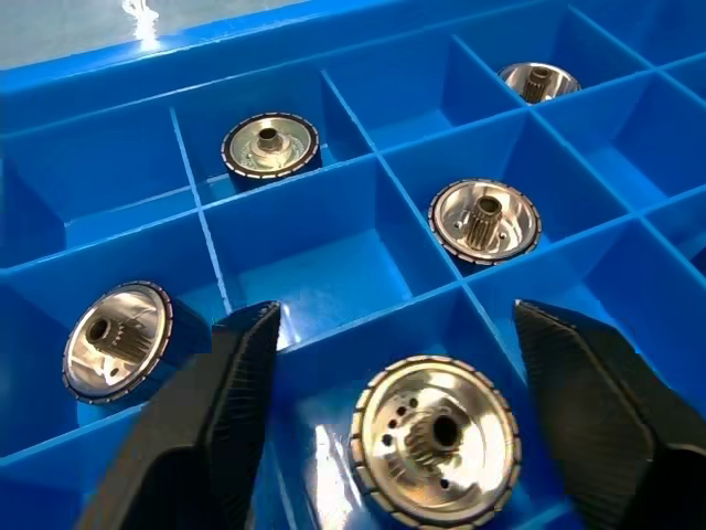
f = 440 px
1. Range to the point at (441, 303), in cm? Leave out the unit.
11.5
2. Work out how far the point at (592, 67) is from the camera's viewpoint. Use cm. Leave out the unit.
18.5
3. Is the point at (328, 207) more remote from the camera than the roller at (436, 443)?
yes
